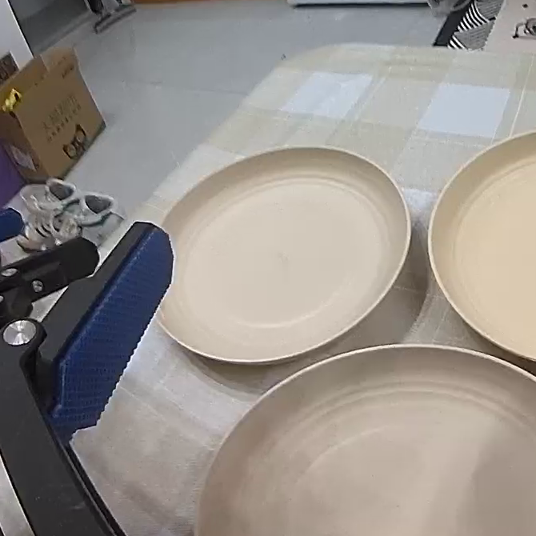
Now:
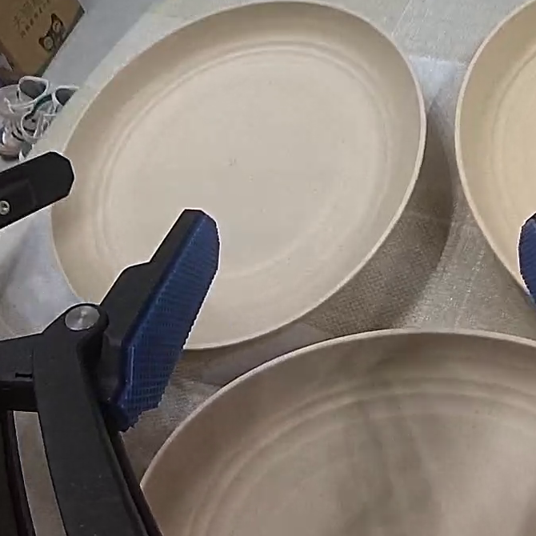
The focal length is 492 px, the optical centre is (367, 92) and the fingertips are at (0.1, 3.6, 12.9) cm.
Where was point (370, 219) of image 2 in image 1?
[371, 292]
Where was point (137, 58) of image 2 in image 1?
[199, 183]
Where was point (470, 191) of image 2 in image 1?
[438, 274]
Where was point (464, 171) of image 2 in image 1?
[434, 262]
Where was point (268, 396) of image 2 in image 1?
[286, 408]
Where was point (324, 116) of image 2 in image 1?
[343, 227]
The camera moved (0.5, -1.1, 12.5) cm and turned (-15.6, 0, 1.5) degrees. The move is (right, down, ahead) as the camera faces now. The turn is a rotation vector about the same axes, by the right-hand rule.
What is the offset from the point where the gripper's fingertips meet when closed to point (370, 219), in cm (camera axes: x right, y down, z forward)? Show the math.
Same point in image 1: (371, 292)
Lens distortion: too large to triangulate
Depth ≈ 20.3 cm
Right of the camera ≈ 0.1 cm
Down from the camera ≈ 5.4 cm
Offset = (right, down, depth) - fingertips = (0.1, 5.4, 20.3) - (0.1, 3.6, 12.9) = (0.0, 1.8, 7.4) cm
Is that point where the fingertips would close? no
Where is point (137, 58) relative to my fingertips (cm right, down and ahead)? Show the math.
Same point in image 1: (199, 183)
Lens distortion: too large to triangulate
Depth ≈ 30.1 cm
Right of the camera ≈ -15.4 cm
Down from the camera ≈ -2.3 cm
Offset = (right, down, depth) - fingertips = (-15.4, -2.3, 30.1) - (0.1, 3.6, 12.9) = (-15.5, -5.9, 17.2) cm
Is that point where the fingertips would close? no
